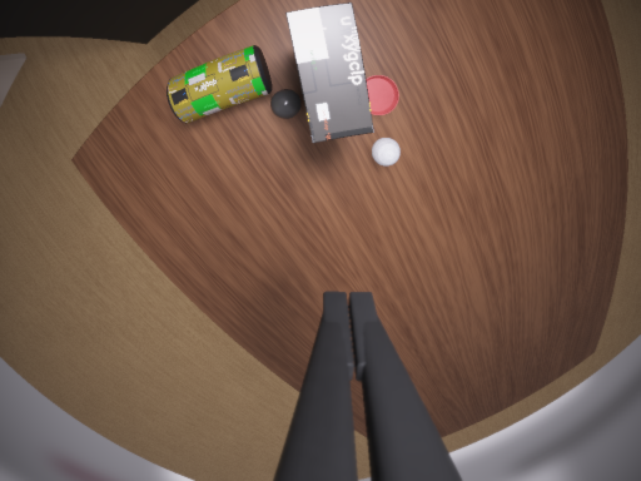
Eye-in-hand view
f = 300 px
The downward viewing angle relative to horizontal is 59 degrees.
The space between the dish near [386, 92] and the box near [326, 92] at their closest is 2.3 cm.
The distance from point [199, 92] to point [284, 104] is 10.4 cm.
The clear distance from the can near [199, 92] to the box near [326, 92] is 3.8 cm.
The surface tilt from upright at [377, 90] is 90 degrees.
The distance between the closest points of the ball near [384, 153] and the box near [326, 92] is 6.2 cm.
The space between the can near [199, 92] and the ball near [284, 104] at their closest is 0.6 cm.
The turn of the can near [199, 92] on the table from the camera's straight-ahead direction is 80 degrees.
